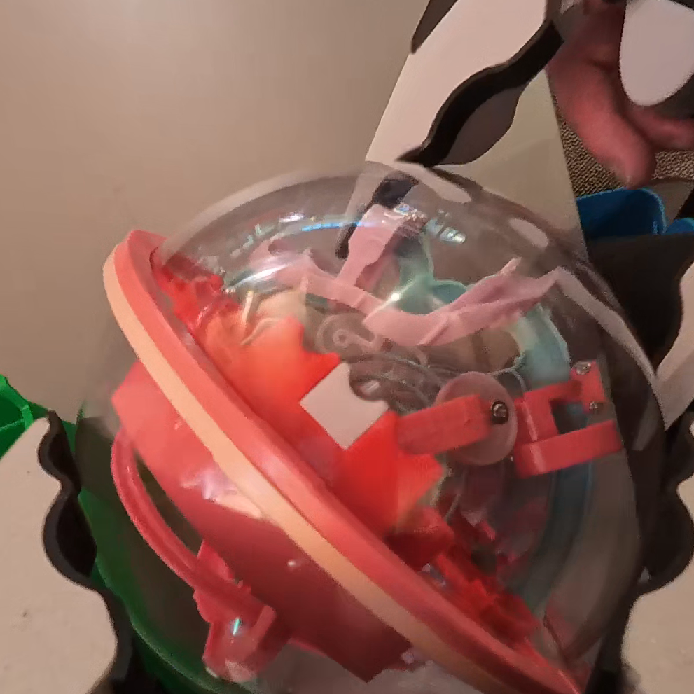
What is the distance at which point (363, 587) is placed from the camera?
82 millimetres

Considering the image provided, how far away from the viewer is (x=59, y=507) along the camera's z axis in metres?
0.092

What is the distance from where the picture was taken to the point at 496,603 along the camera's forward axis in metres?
0.095

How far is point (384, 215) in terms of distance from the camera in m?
0.134

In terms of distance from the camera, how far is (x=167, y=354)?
0.317 ft

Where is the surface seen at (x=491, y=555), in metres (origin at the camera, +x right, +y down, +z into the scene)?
(0.027, 0.040, 0.100)

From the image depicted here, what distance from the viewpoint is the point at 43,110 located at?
1.263 feet

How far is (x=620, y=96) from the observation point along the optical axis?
210 millimetres

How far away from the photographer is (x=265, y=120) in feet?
1.138

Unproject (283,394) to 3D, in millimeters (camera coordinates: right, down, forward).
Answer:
(-11, 10, 103)

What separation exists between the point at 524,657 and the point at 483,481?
0.032 meters

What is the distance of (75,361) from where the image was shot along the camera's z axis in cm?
32.0

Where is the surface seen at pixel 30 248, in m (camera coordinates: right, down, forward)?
(-0.182, -0.050, 0.352)
